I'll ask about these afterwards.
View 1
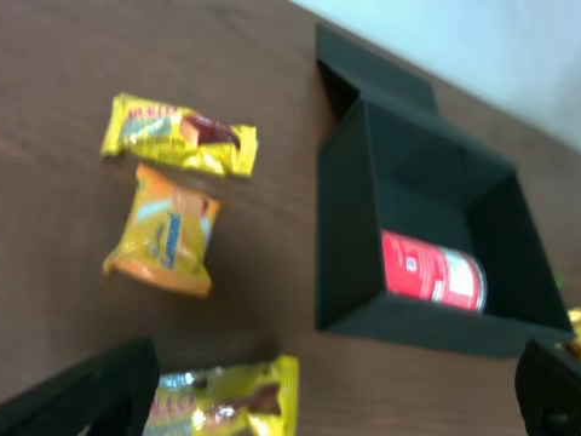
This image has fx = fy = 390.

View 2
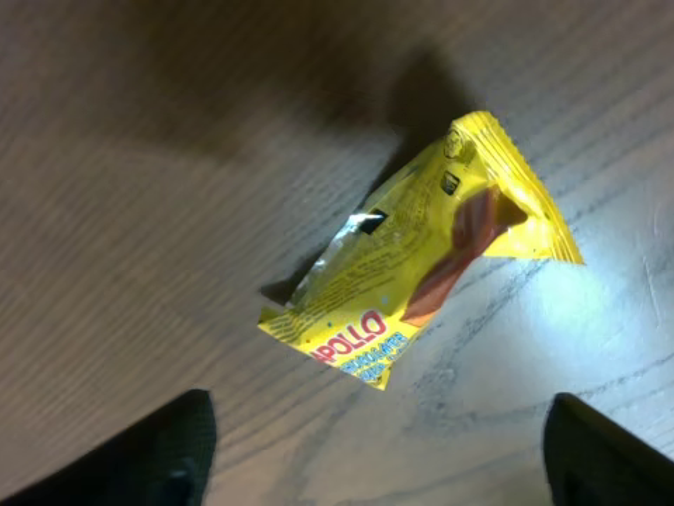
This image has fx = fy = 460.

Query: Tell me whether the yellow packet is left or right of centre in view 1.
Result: left
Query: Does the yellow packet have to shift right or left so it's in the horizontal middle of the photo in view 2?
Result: left
